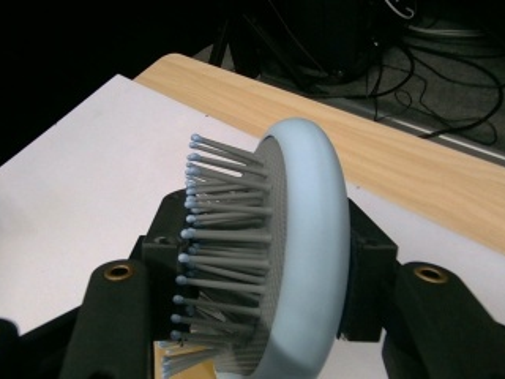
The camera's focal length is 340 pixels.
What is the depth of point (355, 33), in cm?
118.3
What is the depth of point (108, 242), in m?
0.345
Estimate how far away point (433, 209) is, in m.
0.296
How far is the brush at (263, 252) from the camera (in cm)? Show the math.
Real span ≈ 3.7 cm
Endpoints: (183, 241), (348, 265)
Span in pixels = √((348 - 183)² + (265 - 241)²) = 167 px
Depth = focal length × real span / span in pixels = 340 × 3.7 / 167 = 7.5 cm
